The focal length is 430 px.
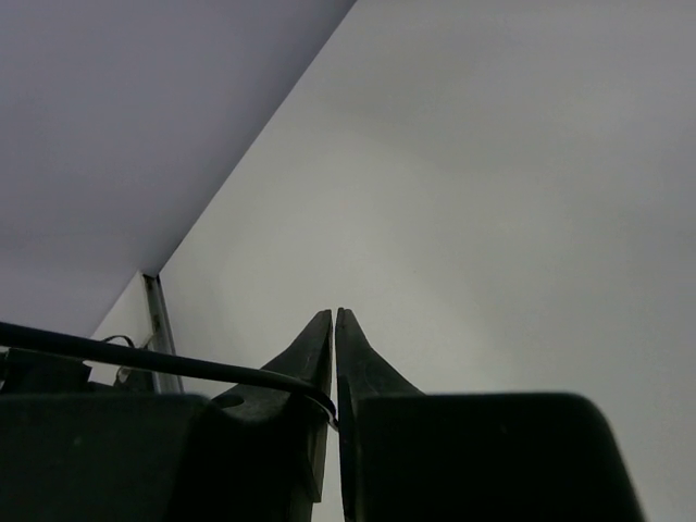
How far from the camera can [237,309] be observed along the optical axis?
46.0cm

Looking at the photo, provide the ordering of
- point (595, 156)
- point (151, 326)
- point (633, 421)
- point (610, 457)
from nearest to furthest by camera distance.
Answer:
point (610, 457) → point (633, 421) → point (595, 156) → point (151, 326)

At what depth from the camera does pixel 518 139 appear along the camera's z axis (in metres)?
0.299

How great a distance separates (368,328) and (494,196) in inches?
5.09

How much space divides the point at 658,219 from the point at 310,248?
27.9 centimetres

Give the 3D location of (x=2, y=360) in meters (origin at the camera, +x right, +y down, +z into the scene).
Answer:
(-0.327, 0.091, 0.399)

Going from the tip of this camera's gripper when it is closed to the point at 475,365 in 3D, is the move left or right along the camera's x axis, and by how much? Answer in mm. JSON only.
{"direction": "right", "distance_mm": 78}

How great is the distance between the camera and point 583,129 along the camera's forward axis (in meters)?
0.266

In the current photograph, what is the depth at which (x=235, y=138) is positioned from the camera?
68.4cm

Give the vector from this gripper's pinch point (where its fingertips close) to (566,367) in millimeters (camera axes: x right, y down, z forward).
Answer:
(114, 33, 66)

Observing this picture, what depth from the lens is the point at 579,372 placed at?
0.211 m

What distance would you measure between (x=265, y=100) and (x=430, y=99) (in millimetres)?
373

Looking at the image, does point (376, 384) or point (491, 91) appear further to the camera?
point (491, 91)

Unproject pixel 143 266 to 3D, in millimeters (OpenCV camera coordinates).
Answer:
(-347, 5, 716)

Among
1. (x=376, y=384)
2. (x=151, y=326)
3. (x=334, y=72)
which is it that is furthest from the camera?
(x=151, y=326)

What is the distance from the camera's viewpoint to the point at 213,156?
682 millimetres

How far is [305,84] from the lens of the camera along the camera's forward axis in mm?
593

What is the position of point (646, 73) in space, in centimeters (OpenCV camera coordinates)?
(17.7, -11.4, 25.3)

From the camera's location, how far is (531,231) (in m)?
0.262

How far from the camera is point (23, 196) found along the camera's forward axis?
23.39 inches

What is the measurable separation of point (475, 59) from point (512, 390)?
0.281 meters

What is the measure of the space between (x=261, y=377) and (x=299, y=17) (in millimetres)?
683

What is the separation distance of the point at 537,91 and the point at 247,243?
0.341m

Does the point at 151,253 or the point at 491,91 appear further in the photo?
the point at 151,253

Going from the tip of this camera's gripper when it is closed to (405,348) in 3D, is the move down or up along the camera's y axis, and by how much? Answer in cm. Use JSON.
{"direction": "down", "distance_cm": 3.7}

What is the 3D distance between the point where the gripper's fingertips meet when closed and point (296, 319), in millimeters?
239

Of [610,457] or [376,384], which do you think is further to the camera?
[376,384]
